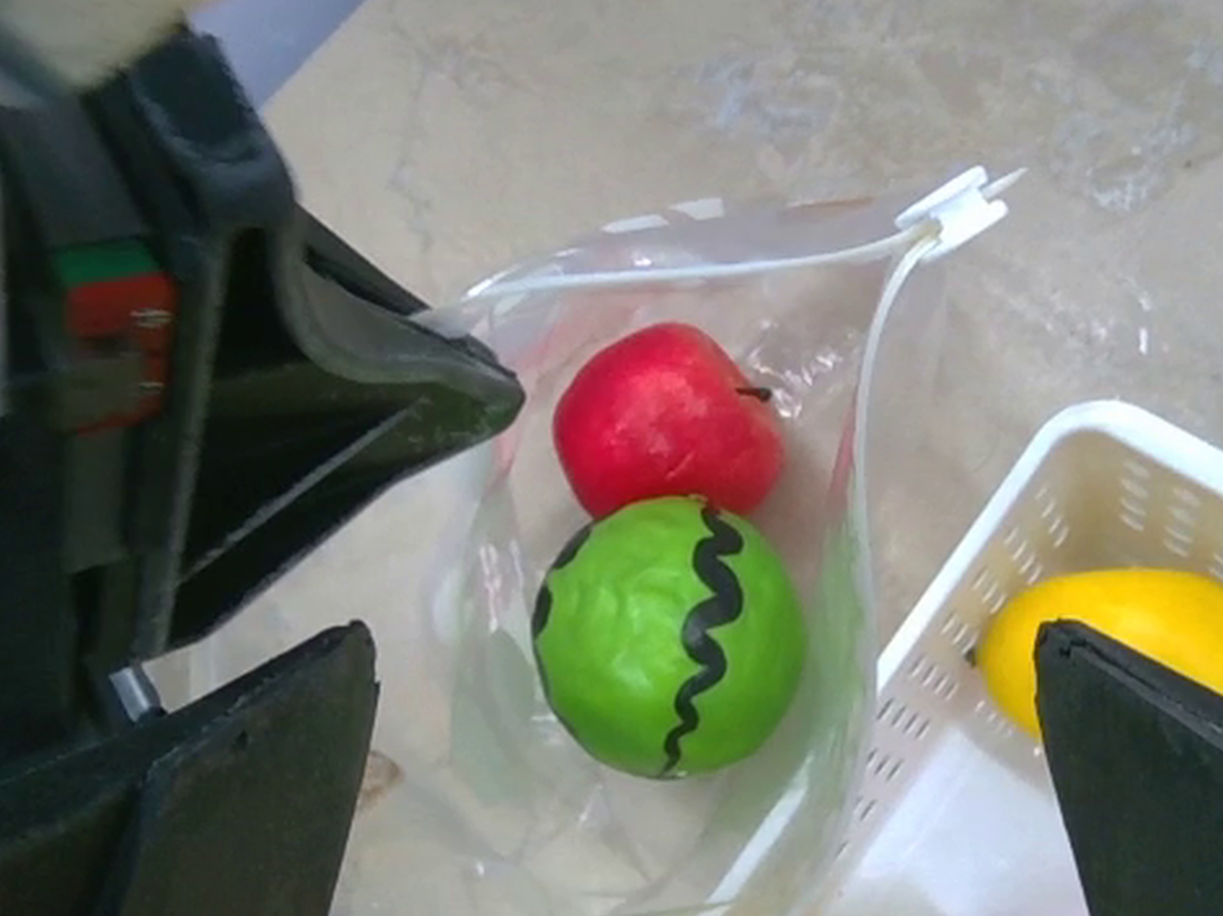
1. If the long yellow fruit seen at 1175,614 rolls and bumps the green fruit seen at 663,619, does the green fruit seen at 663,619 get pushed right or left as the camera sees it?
left
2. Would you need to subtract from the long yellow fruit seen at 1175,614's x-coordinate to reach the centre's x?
yes
